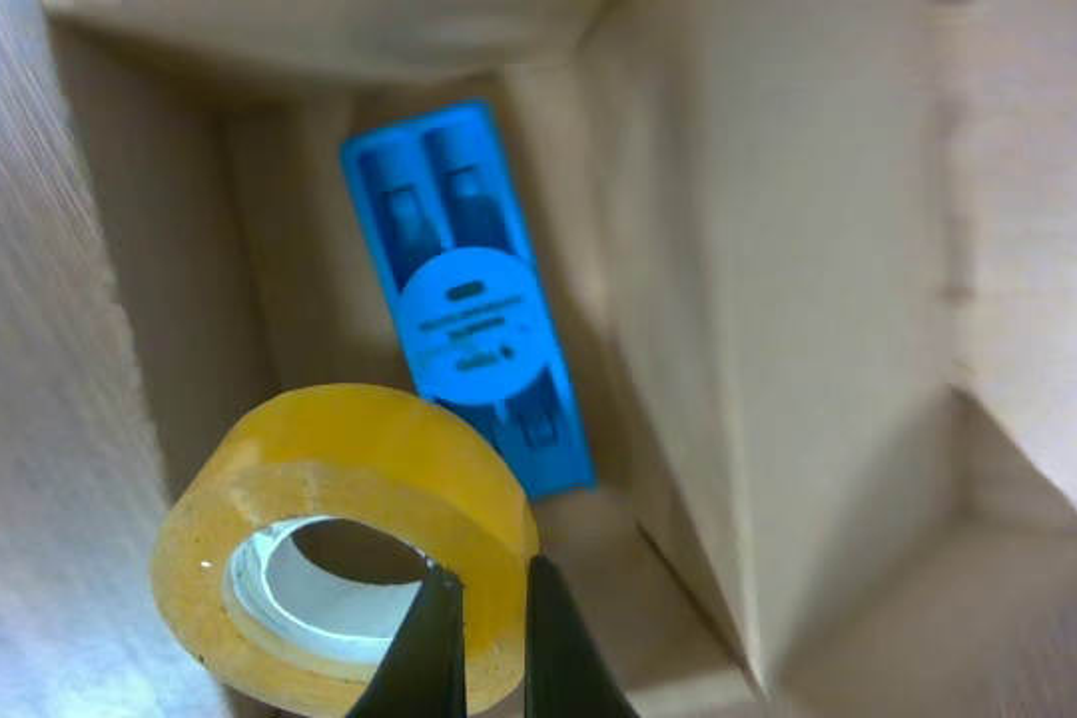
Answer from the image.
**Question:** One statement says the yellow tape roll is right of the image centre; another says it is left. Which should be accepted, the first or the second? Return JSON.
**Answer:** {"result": "the second"}

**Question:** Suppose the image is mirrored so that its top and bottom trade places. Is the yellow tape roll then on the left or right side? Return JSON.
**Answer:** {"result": "left"}

